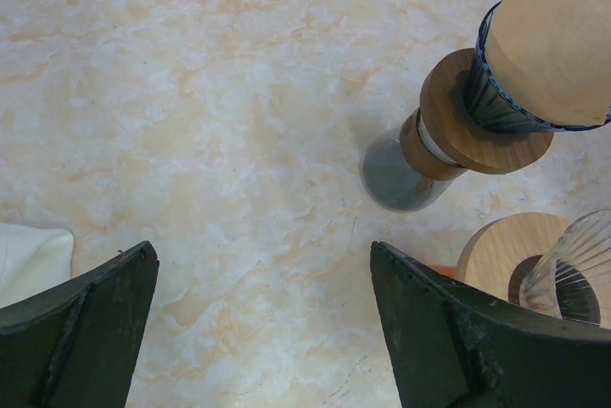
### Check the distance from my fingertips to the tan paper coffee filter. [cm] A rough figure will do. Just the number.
17

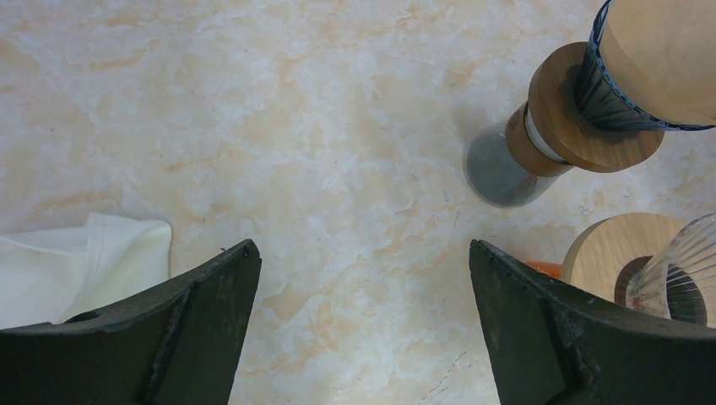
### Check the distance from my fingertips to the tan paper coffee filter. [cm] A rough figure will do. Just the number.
17

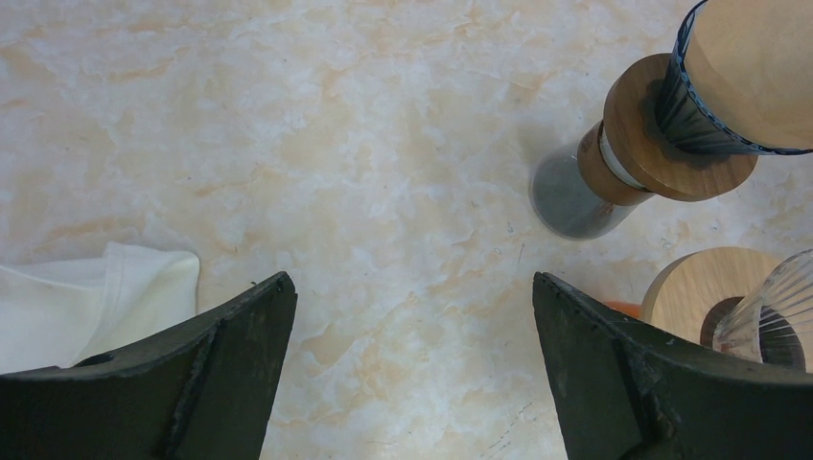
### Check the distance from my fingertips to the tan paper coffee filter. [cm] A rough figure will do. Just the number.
17

